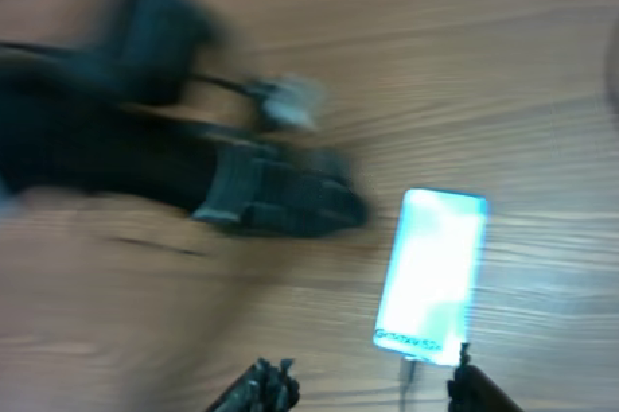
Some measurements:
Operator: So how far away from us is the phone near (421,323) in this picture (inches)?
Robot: 16.0
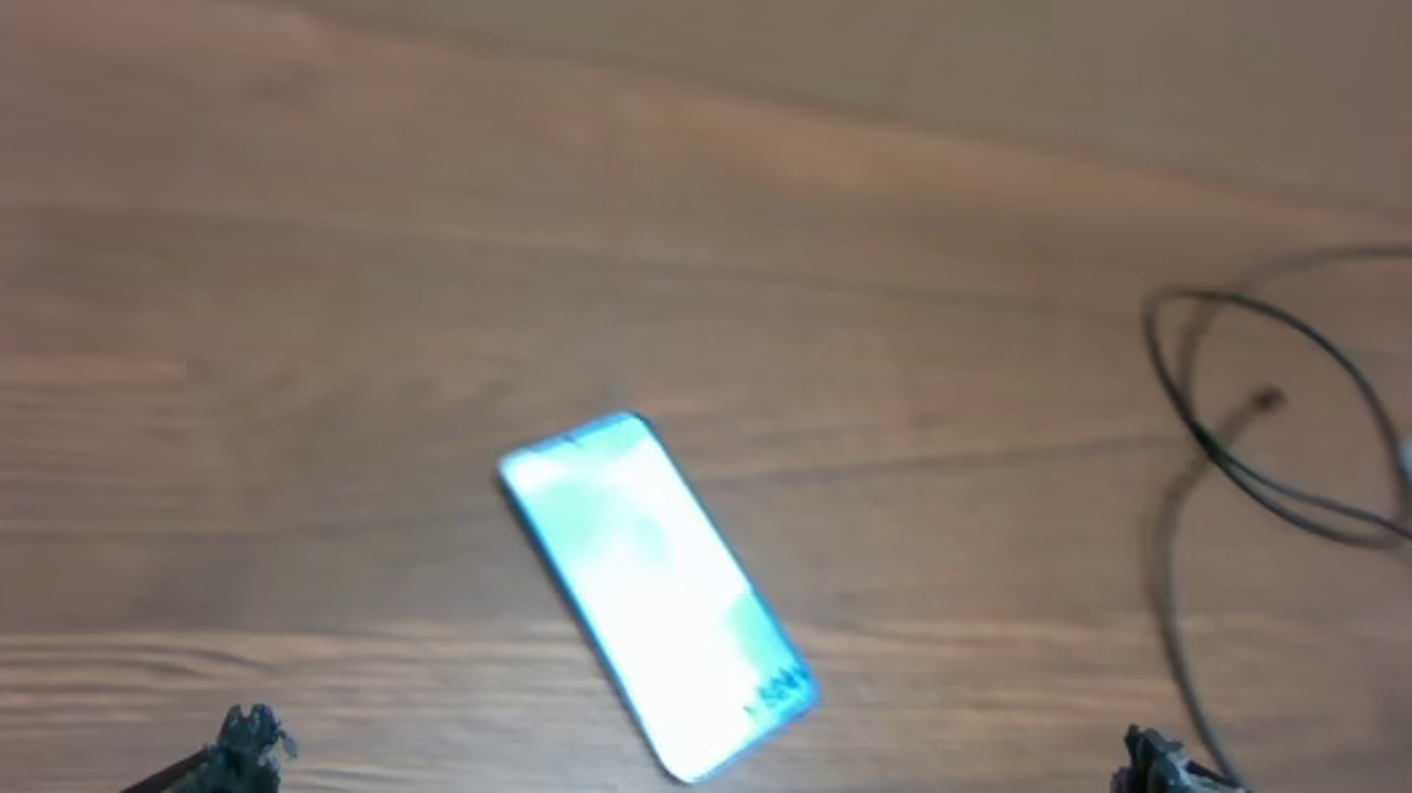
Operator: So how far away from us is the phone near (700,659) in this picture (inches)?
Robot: 14.4
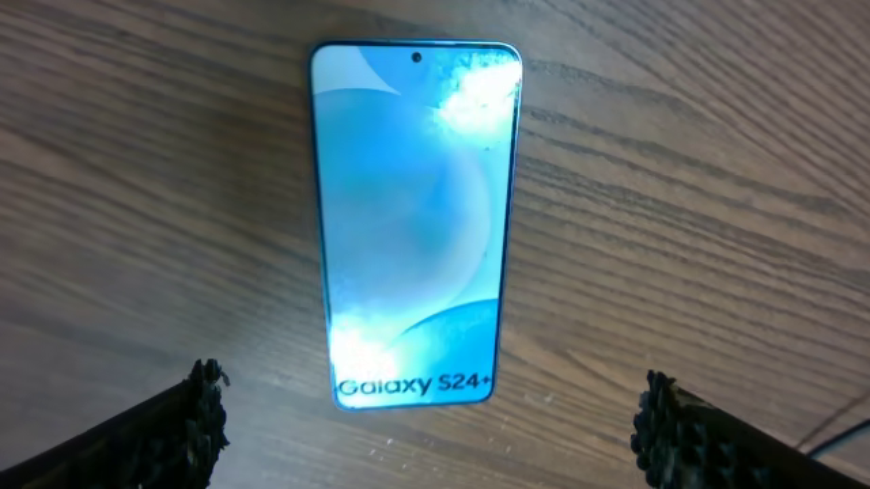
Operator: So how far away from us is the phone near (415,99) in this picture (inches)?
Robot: 6.1
